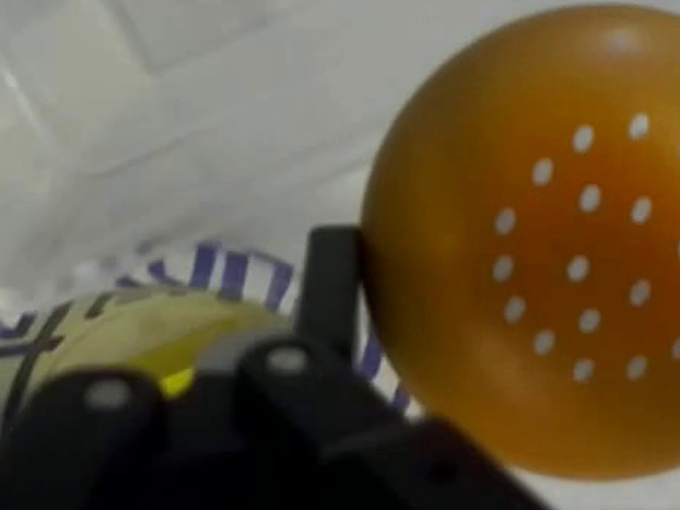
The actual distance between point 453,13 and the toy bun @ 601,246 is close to 17.8 cm.
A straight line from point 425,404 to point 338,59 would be 17.1 cm long.
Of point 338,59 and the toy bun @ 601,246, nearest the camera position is the toy bun @ 601,246.
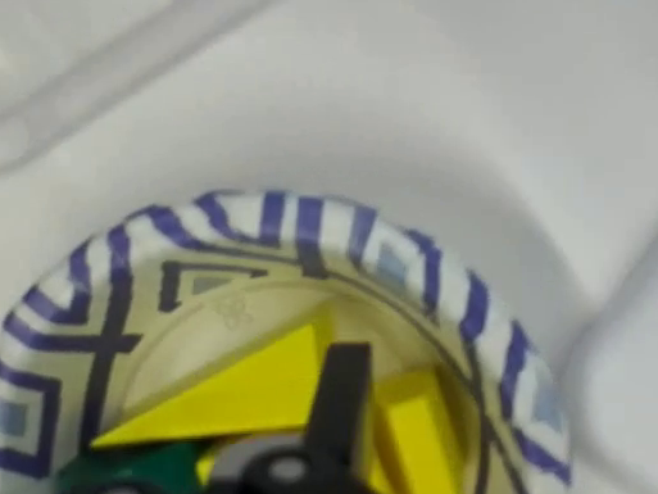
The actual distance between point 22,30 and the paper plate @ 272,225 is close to 9.1 cm.
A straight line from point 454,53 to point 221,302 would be 8.9 cm long.
